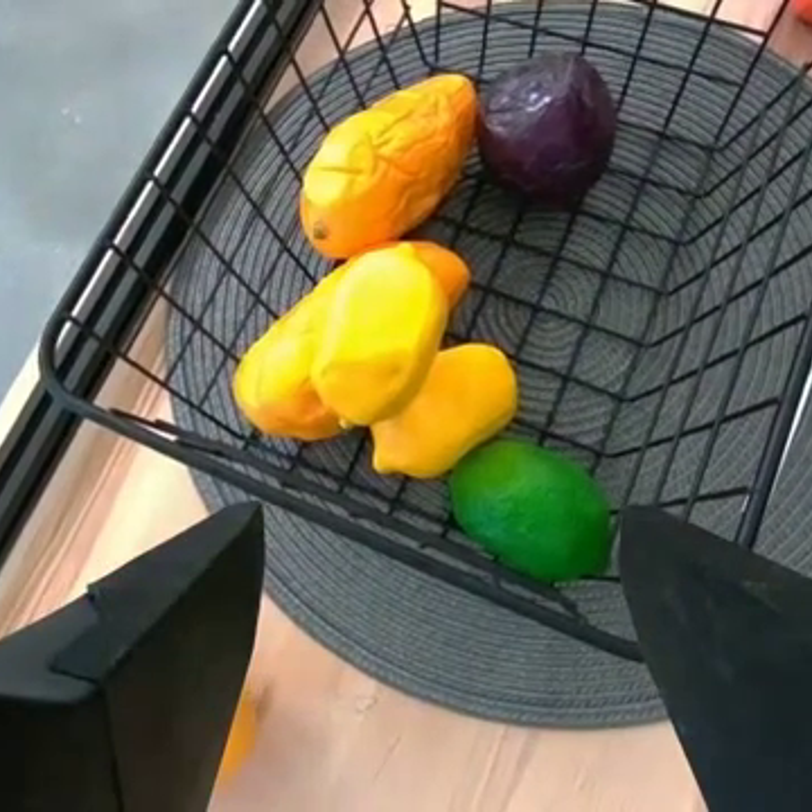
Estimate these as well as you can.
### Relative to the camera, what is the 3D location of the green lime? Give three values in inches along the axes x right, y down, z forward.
(2.1, 1.4, 11.0)

